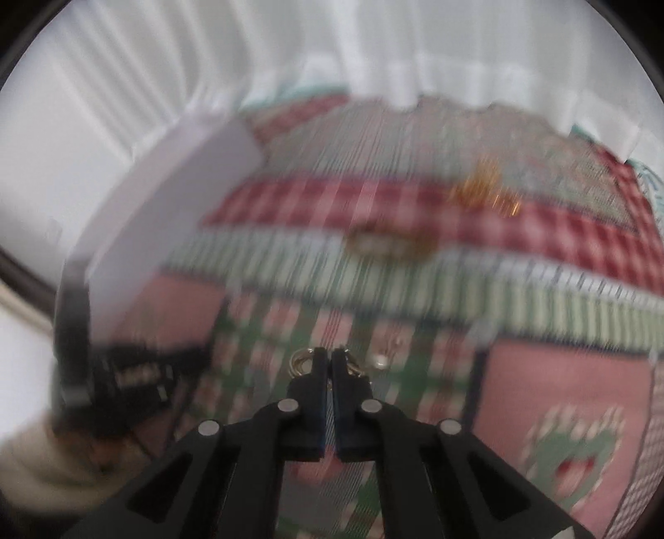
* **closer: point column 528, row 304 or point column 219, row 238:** Point column 528, row 304
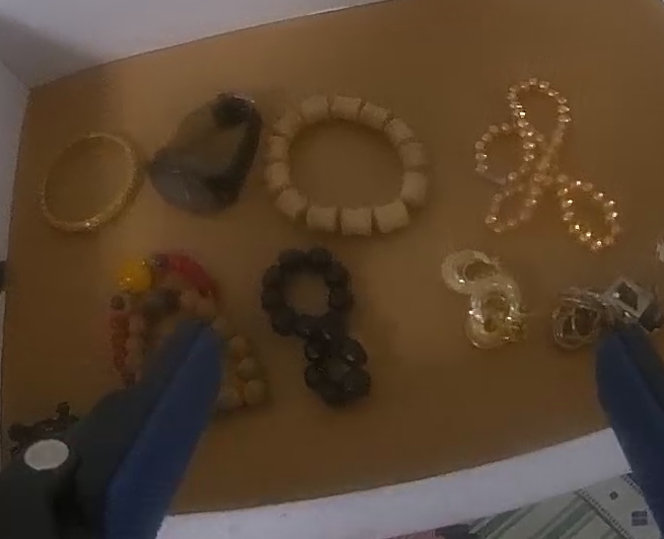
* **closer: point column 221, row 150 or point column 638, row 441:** Point column 638, row 441
